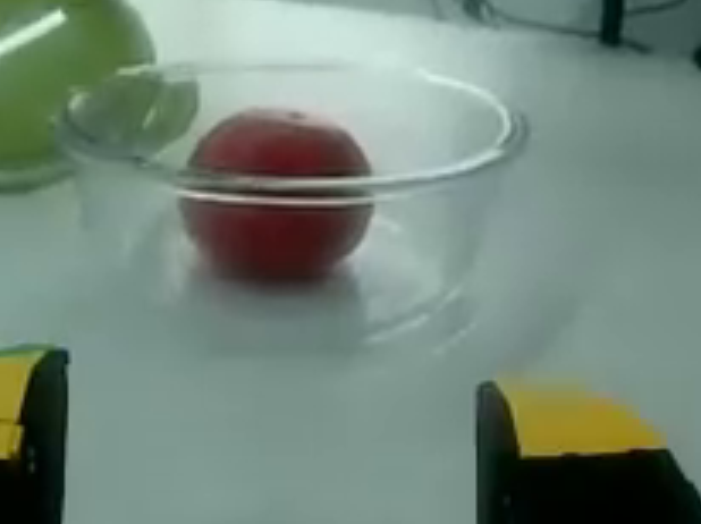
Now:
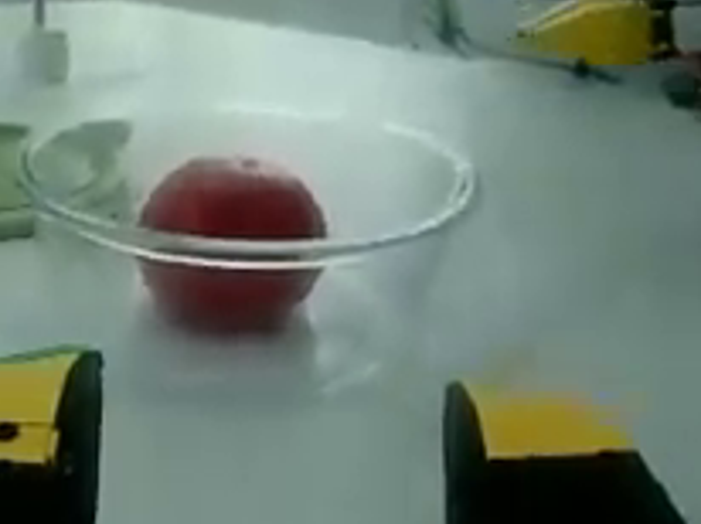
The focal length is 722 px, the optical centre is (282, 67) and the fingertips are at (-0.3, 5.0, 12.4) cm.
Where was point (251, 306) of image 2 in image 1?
[296, 250]
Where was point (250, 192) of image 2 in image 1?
[294, 139]
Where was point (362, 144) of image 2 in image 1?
[403, 94]
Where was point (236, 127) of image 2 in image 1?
[274, 82]
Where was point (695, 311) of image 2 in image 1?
out of view
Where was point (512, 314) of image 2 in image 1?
[556, 265]
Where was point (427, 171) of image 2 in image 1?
[471, 116]
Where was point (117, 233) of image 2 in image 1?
[162, 177]
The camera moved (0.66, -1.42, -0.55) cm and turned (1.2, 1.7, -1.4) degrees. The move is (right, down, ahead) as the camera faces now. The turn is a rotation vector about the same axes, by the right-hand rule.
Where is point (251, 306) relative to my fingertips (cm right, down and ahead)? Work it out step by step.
Same point in image 1: (296, 250)
Lens distortion: too large to triangulate
Depth by eye ≈ 25.1 cm
Right of the camera ≈ -1.1 cm
Down from the camera ≈ 8.7 cm
Offset = (right, down, depth) - fingertips = (-1.1, 8.7, 25.1) - (-0.3, 5.0, 12.4) = (-0.8, 3.7, 12.7) cm
Between the fingers? no
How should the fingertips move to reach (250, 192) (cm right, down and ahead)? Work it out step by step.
Same point in image 1: (294, 139)
Lens distortion: small
Without the rotation = (294, 139) rotated by (-1.2, -1.7, 1.4) degrees = (271, 154)
Shift in y = 154 - 192 = -38 px
Pixels from centre = 154 - 67 = 87 px
Depth = (focal length × move down - pixels from centre × move ahead) / shift = (722 × (-1.42) - 87 × (-0.55)) / (-38) = (-1025.24 - (-47.85)) / (-38) = -977.39 / (-38) = 25.7 cm
Right of the camera = (x - centre x) × depth / focal length = (250 - 282) × 25.7 / 722 = -1.1 cm
Down from the camera = (y - centre y) × depth / focal length = (192 - 67) × 25.7 / 722 = 4.4 cm
Offset = (right, down, depth) - fingertips = (-1.1, 4.4, 25.7) - (-0.3, 5.0, 12.4) = (-0.8, -0.6, 13.3) cm
Between the fingers? no
